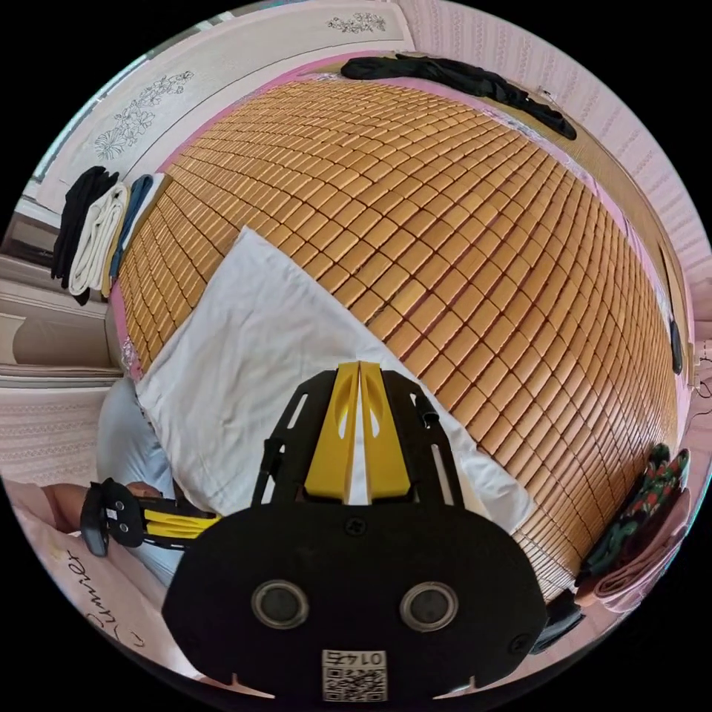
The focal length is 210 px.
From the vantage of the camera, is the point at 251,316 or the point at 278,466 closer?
the point at 278,466

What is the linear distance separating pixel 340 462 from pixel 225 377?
19.0 centimetres

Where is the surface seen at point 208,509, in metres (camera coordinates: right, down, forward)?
(-0.203, 0.197, 0.197)

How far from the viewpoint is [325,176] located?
0.649ft

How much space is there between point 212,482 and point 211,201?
0.411m

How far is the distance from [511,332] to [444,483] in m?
0.181

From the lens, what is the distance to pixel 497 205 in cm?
17.4

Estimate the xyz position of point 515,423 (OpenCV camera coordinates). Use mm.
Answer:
(158, 60, 168)

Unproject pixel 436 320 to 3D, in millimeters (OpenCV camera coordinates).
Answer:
(71, -39, 179)

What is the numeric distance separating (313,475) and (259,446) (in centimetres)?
16.8

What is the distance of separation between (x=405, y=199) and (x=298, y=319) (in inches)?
6.96

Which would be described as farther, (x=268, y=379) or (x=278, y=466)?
(x=268, y=379)

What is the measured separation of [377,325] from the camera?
7.26 inches

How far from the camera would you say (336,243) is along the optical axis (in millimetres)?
192

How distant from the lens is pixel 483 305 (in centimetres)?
17.5

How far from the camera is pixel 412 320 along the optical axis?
0.182 metres

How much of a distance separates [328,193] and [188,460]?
37.7cm

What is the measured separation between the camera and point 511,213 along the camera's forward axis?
6.75 inches

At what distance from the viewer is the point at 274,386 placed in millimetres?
190

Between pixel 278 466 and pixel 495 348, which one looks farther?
pixel 495 348

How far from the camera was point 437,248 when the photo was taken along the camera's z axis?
18.1 centimetres
